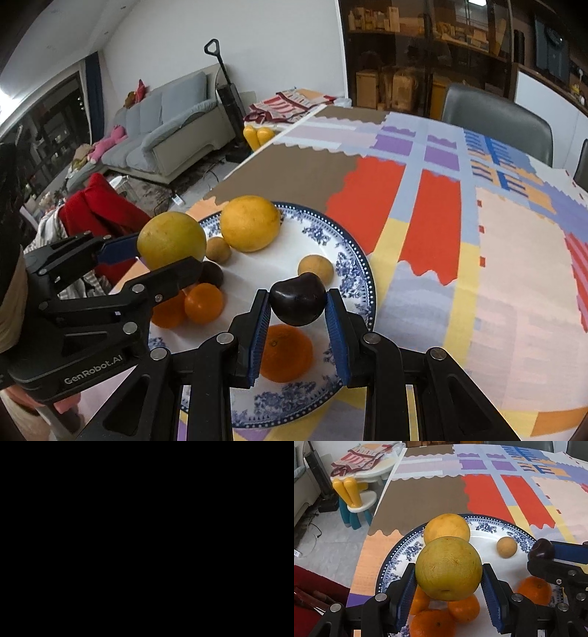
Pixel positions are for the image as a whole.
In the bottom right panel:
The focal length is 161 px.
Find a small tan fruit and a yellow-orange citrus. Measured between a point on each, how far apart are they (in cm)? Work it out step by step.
Small tan fruit: pixel (507, 547), depth ≈ 18.0 cm
Yellow-orange citrus: pixel (446, 527), depth ≈ 16.8 cm
Difference across the image ≈ 7.4 cm
Depth difference = 18.0 - 16.8 = 1.2 cm
Total distance = sqrt(difference across the image^2 + depth difference^2) = sqrt(7.4^2 + 1.2^2) = 7.5 cm
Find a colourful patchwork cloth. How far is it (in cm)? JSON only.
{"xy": [502, 495], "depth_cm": 29.6}
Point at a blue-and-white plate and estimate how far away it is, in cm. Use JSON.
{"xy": [505, 528], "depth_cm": 21.7}
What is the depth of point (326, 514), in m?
1.37
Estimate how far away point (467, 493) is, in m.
0.30
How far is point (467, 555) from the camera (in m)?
0.10
